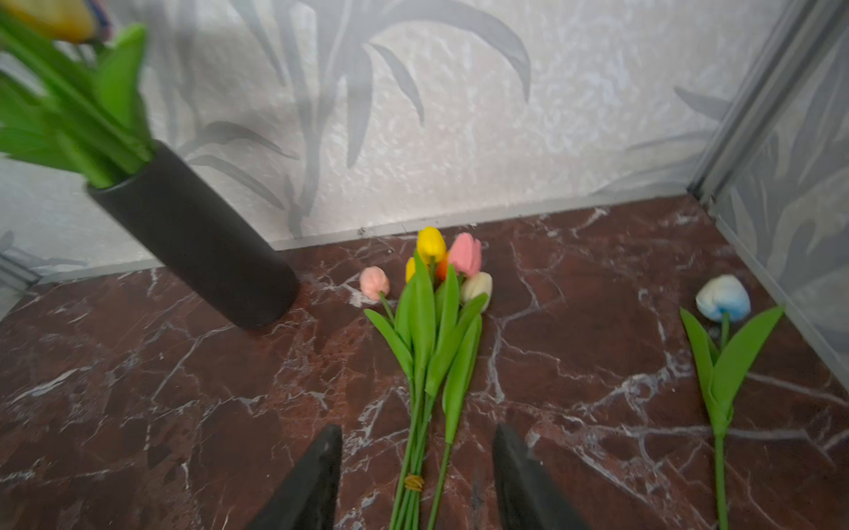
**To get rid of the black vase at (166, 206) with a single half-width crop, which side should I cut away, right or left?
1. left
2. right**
1. left

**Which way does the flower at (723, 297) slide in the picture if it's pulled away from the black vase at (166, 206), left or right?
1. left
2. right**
2. right

